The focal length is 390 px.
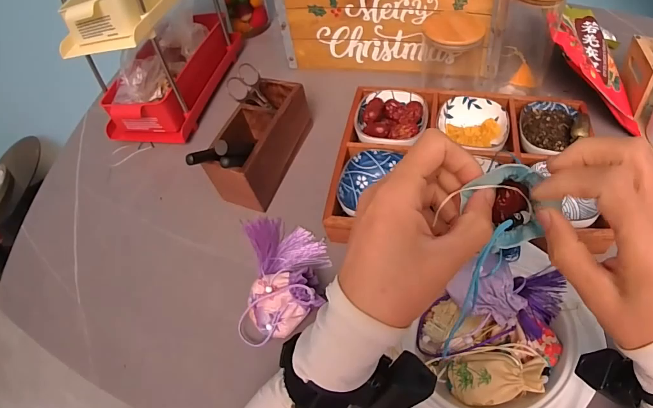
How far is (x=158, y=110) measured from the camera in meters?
0.579

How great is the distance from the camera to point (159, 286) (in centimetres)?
48.3

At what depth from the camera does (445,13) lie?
473 millimetres

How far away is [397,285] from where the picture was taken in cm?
19.7

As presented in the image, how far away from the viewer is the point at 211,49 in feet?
2.207

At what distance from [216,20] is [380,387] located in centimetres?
66.2

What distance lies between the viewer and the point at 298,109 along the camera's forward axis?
519mm

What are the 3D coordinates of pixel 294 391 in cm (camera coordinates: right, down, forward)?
(-2.8, 11.7, 23.1)

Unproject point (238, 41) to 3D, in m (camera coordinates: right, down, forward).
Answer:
(-0.190, -0.305, 0.722)

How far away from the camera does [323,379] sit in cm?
21.4

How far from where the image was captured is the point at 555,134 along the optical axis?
42.9 cm

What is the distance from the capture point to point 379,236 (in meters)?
0.200

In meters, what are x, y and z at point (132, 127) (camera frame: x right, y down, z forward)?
(-0.363, -0.119, 0.646)
